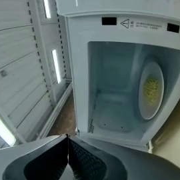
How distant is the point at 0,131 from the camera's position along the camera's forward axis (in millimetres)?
1244

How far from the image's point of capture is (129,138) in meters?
0.310

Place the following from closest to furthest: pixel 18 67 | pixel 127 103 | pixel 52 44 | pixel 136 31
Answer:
pixel 136 31 < pixel 127 103 < pixel 18 67 < pixel 52 44

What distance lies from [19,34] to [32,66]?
854 millimetres

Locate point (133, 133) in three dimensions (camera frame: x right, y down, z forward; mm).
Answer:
(148, 144, 328)

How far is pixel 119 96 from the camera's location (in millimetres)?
492

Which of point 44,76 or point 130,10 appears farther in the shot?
point 44,76

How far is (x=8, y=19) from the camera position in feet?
4.313

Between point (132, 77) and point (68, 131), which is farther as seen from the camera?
point (68, 131)

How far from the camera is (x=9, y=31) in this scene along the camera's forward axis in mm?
1409

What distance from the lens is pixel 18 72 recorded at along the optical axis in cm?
182.7

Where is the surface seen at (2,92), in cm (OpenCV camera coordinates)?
(-166.1, 6.7, 147.8)

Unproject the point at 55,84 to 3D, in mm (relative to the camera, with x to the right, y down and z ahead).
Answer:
(-1149, -187, 3245)

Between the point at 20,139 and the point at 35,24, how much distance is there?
2864 millimetres

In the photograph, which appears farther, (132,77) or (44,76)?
(44,76)

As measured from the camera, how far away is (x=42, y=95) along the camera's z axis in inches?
110.39

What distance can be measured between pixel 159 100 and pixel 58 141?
0.218 m

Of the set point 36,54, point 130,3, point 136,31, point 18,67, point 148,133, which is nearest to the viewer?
point 130,3

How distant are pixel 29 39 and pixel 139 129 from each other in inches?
106.98

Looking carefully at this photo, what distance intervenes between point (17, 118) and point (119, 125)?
2409mm

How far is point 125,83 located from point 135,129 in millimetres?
223

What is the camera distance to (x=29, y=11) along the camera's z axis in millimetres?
1770

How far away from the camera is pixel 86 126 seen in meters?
0.298
